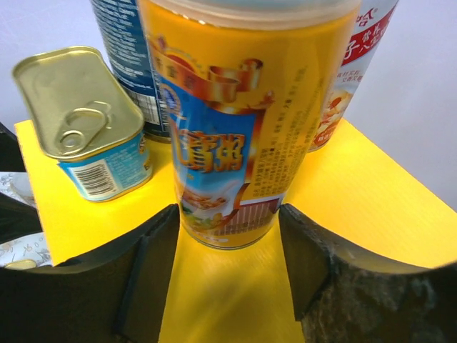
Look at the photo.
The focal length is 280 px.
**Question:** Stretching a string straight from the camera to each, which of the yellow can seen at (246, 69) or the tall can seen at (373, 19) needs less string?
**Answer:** the yellow can

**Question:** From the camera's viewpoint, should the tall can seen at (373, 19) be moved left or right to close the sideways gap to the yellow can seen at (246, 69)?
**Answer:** left

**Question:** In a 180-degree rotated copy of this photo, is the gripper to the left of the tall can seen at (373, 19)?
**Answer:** no

